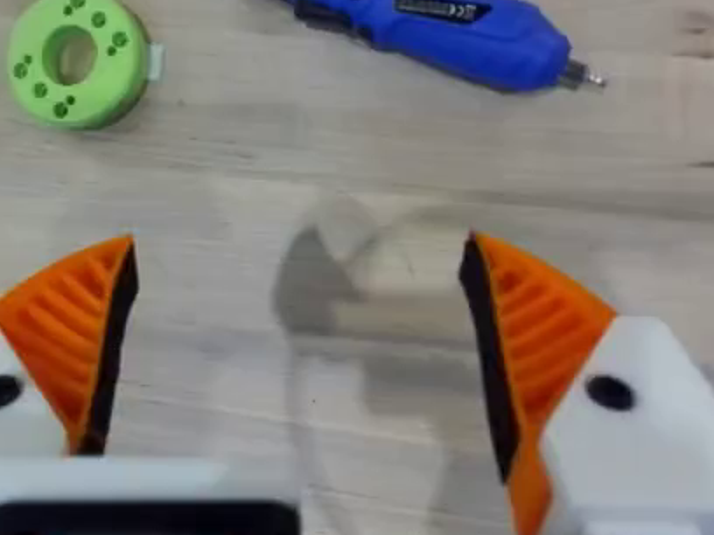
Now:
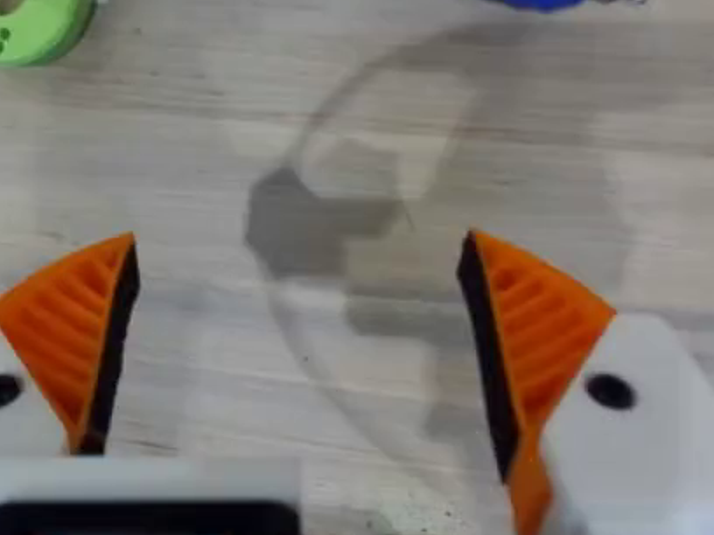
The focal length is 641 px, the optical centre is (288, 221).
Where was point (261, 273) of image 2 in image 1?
[276, 319]
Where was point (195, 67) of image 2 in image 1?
[229, 134]
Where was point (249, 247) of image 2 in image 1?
[267, 294]
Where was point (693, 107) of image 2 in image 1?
[655, 177]
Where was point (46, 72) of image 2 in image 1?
[99, 135]
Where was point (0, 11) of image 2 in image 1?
[69, 82]
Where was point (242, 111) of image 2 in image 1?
[267, 172]
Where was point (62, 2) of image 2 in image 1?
[121, 75]
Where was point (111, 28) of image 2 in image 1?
[159, 100]
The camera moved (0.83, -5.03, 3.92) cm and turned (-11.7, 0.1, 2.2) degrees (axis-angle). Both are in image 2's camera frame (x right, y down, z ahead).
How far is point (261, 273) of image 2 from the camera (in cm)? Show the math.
Same point in image 1: (276, 319)
Lens distortion: small
With the camera's turn undone = (276, 319) rotated by (11.7, -0.1, -2.2) degrees = (276, 188)
Disparity in y = 188 - 273 = -85 px
Pixels from centre = 188 - 221 = -33 px
Depth = (focal length * move down - pixels from centre * move ahead) / disparity = (641 * (-5.03) - (-33) * 3.92) / (-85) = (-3224.23 - (-129.36)) / (-85) = -3094.87 / (-85) = 36.4 cm
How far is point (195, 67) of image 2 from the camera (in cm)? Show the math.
Same point in image 1: (229, 134)
Lens distortion: small
With the camera's turn undone = (229, 134) rotated by (11.7, -0.1, -2.2) degrees = (219, -3)
Disparity in y = -3 - 67 = -70 px
Pixels from centre = -3 - 221 = -224 px
Depth = (focal length * move down - pixels from centre * move ahead) / disparity = (641 * (-5.03) - (-224) * 3.92) / (-70) = (-3224.23 - (-878.08)) / (-70) = -2346.15 / (-70) = 33.5 cm
